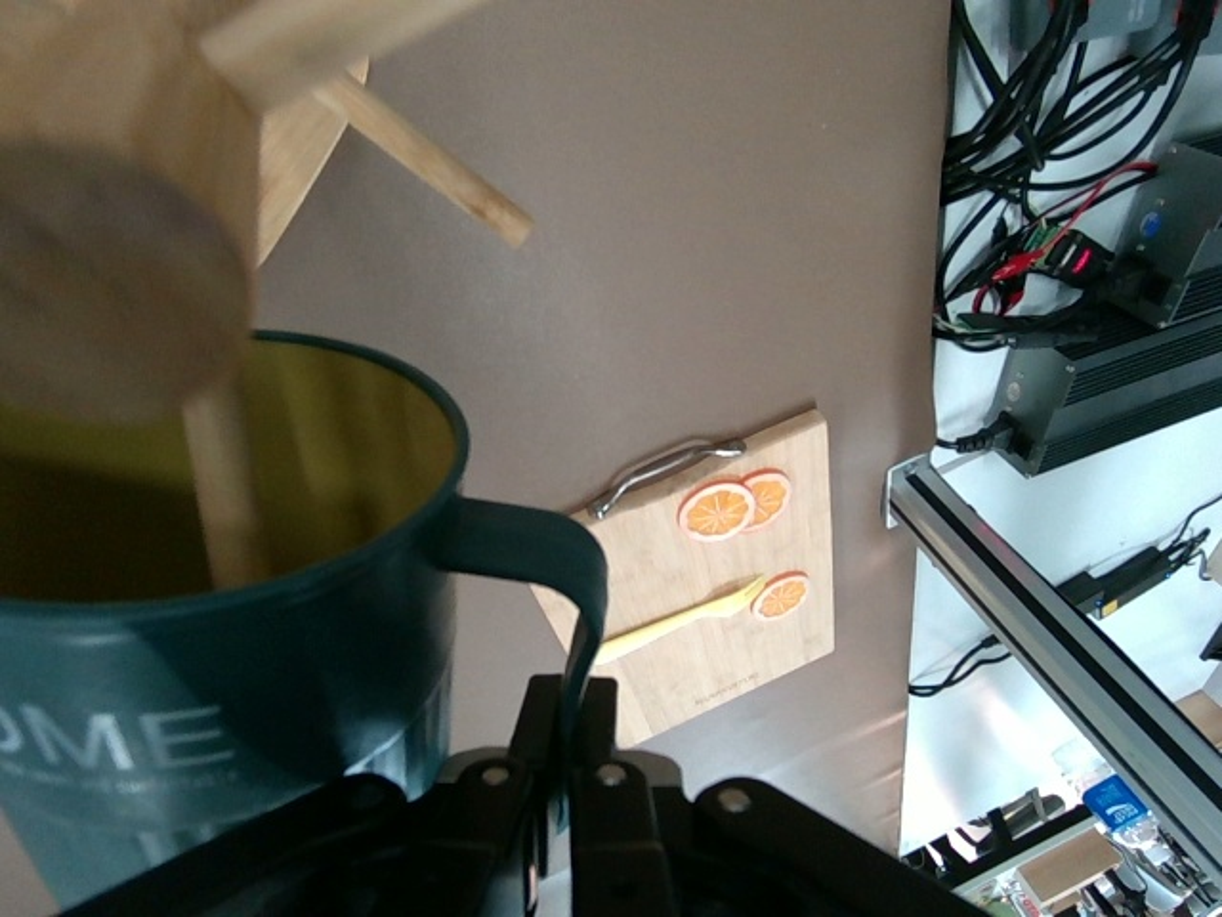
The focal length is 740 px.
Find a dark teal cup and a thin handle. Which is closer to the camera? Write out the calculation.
Dark teal cup: at (172, 707), depth ≈ 9.5 cm
Thin handle: at (684, 457), depth ≈ 50.8 cm
Comparison: 9.5 < 50.8
Answer: dark teal cup
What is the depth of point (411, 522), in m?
0.109
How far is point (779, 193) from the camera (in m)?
0.412
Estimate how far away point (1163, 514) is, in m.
0.891
